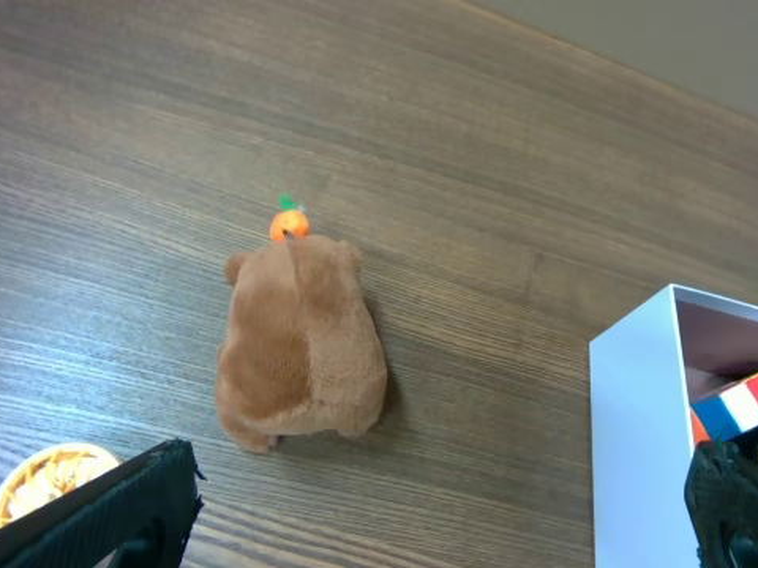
6.4 inches wide hole, the brown plush toy pass or not

yes

